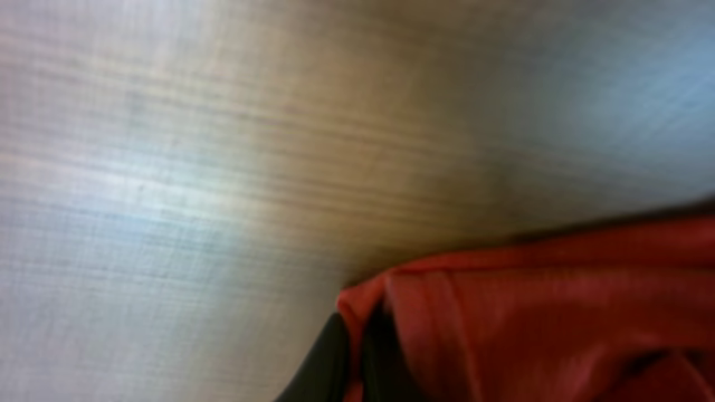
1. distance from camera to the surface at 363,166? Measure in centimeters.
Roughly 7.7 cm
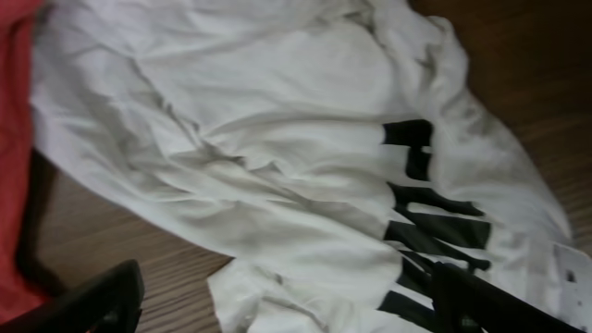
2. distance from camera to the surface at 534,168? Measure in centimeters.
Roughly 21.3 cm
